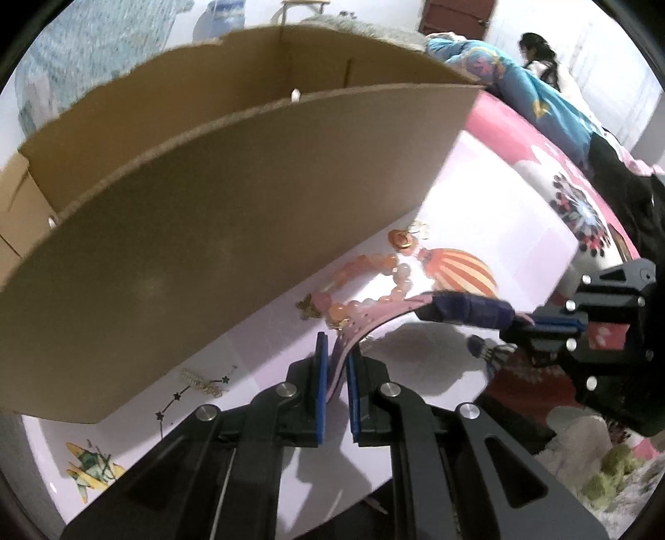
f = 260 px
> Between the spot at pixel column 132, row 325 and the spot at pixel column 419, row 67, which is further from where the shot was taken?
The spot at pixel column 419, row 67
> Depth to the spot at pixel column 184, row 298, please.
8.5 cm
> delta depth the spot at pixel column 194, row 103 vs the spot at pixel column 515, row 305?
3.4 cm
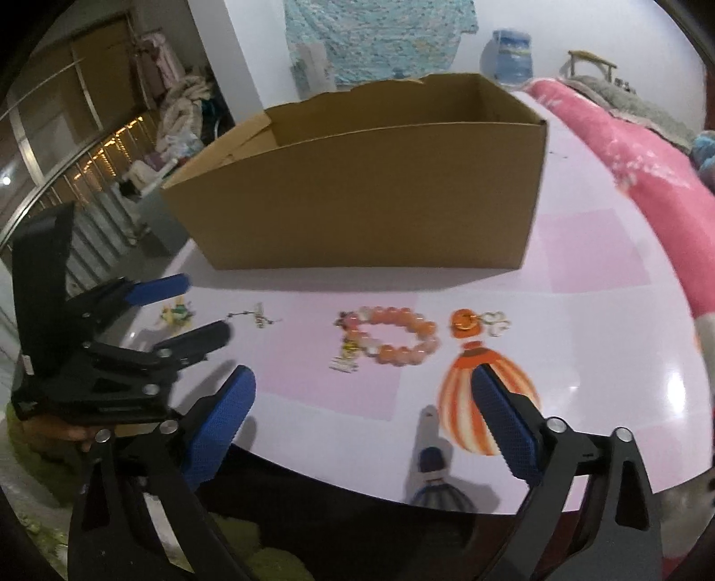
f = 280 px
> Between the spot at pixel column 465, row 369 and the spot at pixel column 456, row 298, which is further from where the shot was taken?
The spot at pixel column 456, row 298
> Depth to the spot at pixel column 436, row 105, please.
26.6 cm
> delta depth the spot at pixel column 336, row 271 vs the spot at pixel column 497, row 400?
13.6 cm
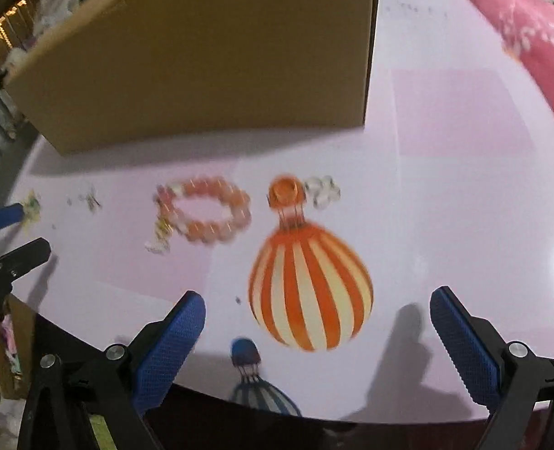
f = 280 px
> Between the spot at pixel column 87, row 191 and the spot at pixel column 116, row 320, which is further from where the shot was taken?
The spot at pixel column 87, row 191
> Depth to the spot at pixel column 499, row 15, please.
18.9 cm
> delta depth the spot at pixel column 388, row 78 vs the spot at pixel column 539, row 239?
7.4 cm
